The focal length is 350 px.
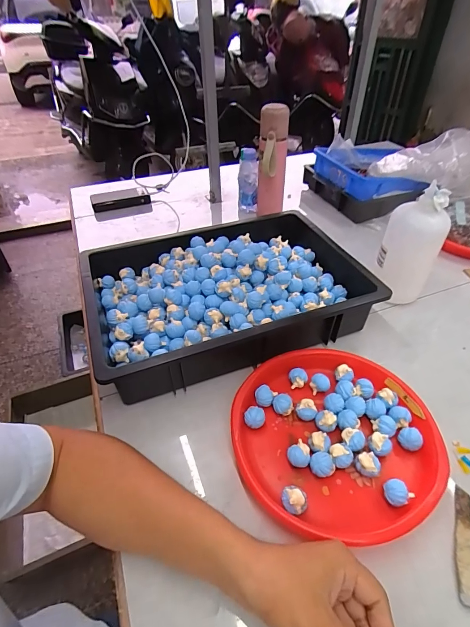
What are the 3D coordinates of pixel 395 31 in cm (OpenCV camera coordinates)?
(92.7, -163.1, 200.1)

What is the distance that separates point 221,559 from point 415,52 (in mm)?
2591

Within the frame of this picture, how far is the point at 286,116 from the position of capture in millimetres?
743

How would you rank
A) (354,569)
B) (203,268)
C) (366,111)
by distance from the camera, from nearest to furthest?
(354,569)
(203,268)
(366,111)

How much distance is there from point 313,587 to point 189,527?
0.379 feet

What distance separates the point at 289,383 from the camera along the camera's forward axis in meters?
0.518

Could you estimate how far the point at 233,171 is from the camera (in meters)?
1.188

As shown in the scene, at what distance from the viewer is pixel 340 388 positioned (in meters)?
0.486

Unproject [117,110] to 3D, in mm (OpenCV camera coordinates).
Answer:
(-747, -1286, 2194)

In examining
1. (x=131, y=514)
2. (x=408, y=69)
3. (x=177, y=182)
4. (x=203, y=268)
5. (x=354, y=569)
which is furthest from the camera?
(x=408, y=69)

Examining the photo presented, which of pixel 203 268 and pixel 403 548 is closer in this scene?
pixel 403 548

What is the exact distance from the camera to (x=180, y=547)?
1.039 ft

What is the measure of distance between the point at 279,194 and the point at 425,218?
36.9 cm

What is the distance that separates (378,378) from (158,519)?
34.3 cm

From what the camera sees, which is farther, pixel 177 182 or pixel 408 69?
pixel 408 69

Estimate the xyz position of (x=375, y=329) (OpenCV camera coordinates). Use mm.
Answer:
(249, 29, 612)

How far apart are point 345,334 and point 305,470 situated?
24.9 cm

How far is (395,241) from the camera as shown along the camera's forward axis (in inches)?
23.10

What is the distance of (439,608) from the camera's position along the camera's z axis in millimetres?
329

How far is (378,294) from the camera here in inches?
21.06

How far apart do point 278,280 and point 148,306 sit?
218 mm

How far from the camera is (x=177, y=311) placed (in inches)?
21.11

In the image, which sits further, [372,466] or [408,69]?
[408,69]
